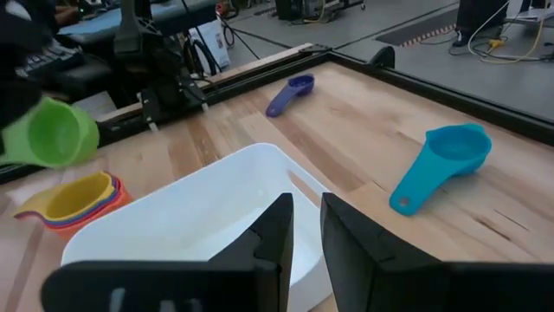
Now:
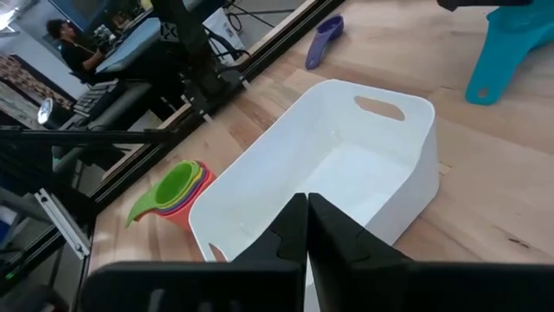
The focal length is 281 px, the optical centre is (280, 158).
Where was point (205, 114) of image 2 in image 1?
[152, 123]
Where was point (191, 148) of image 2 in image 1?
[123, 154]
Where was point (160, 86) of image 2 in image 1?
[120, 75]
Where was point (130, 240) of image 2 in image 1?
[4, 237]
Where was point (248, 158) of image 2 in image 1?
[160, 196]
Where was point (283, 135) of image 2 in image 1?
[207, 183]
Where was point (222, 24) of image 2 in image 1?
[215, 33]
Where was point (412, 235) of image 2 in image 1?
out of view
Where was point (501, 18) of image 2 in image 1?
[436, 139]
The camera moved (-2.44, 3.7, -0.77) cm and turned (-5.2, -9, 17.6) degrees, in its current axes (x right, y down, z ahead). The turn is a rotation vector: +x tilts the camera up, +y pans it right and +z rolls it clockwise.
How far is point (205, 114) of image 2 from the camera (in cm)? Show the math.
Match in image 1: (152, 123)
Lens distortion: small
With the camera's turn undone = (152, 123) rotated by (5.2, 9, -17.6) degrees = (193, 132)
Parallax in y = 132 − 114 = 18 px
Pixels from centre = 132 − 158 = -26 px
Depth = (focal length × move down − pixels from centre × move ahead) / parallax = (281 × 3.7 − (-26) × (-0.77)) / 18 = (1039.7 − 20.02) / 18 = 1019.68 / 18 = 56.6 cm
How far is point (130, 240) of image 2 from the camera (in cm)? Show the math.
Match in image 1: (4, 237)
Lens distortion: small
With the camera's turn undone = (4, 237) rotated by (5.2, 9, -17.6) degrees = (112, 265)
Parallax in y = 265 − 240 = 25 px
Pixels from centre = 265 − 158 = 107 px
Depth = (focal length × move down − pixels from centre × move ahead) / parallax = (281 × 3.7 − 107 × (-0.77)) / 25 = (1039.7 − (-82.39)) / 25 = 1122.09 / 25 = 44.9 cm
